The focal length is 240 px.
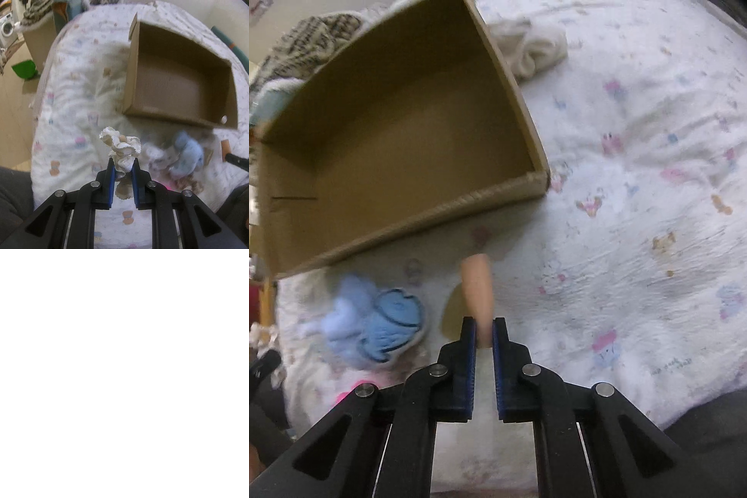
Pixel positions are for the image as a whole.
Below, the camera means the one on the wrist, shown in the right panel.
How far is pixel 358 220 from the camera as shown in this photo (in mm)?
238

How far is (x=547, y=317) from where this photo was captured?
0.154 metres

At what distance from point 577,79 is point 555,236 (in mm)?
191

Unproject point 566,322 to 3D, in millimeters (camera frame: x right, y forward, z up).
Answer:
(47, 148, -48)

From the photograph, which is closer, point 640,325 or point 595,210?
point 640,325

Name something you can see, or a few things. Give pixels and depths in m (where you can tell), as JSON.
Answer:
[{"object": "white printed quilt", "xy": [659, 191], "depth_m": 0.152}, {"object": "orange soft cylinder", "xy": [477, 288], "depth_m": 0.122}, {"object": "cream cloth", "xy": [532, 46]}, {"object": "light blue plush toy", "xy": [379, 322], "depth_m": 0.149}]

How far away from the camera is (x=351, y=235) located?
0.241 meters

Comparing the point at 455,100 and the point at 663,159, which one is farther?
the point at 455,100

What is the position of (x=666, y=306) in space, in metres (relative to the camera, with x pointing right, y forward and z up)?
(0.120, 0.132, -0.037)

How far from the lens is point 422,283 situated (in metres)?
0.200

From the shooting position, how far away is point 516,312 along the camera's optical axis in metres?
0.164

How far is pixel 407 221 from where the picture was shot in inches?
4.77

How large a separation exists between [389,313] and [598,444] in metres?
0.154

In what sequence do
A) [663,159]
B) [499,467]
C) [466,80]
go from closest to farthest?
[499,467] → [663,159] → [466,80]

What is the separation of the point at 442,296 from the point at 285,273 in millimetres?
161

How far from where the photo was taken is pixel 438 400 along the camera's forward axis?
0.199 feet

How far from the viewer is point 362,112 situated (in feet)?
0.732

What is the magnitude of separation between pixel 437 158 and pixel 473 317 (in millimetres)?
164
